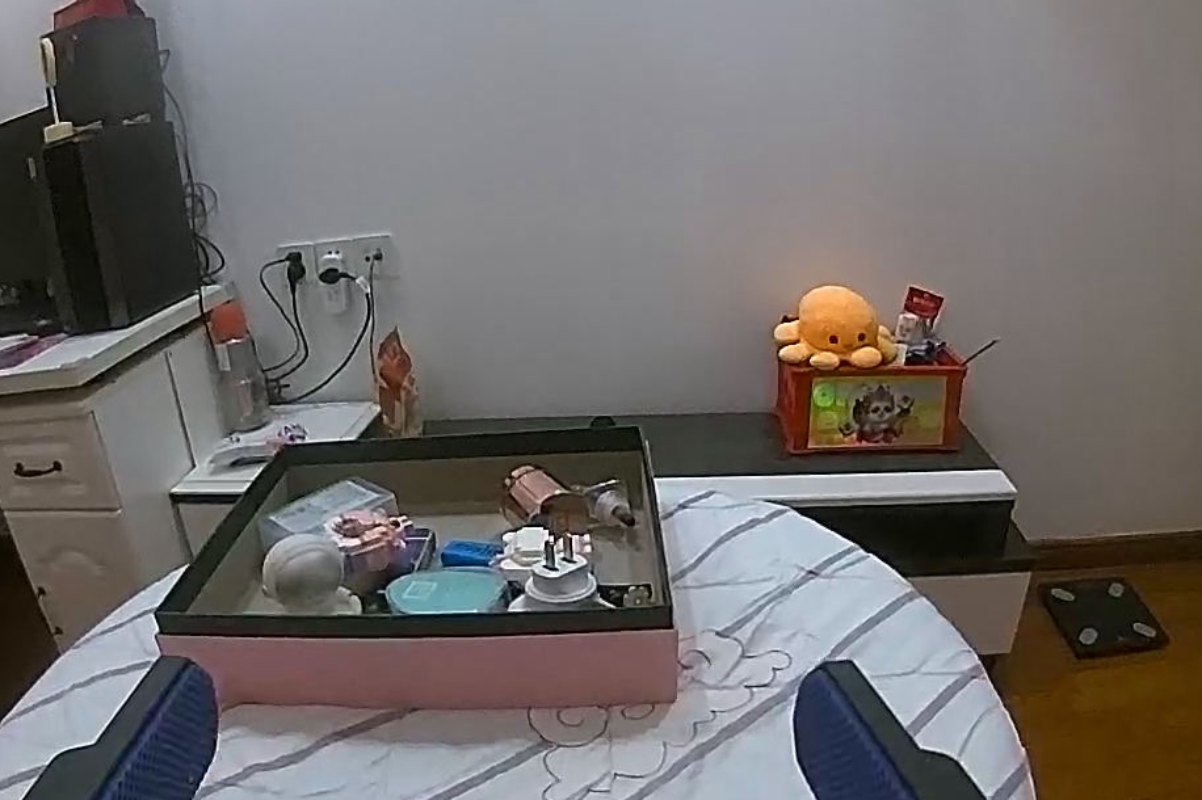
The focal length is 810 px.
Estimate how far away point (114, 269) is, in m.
1.31
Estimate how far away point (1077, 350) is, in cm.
137.0
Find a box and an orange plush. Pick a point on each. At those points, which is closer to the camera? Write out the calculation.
Box: at (578, 659), depth ≈ 39.5 cm
Orange plush: at (832, 333), depth ≈ 126.6 cm
Compare the depths: 39.5 < 126.6
Answer: box
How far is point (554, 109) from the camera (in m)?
1.39
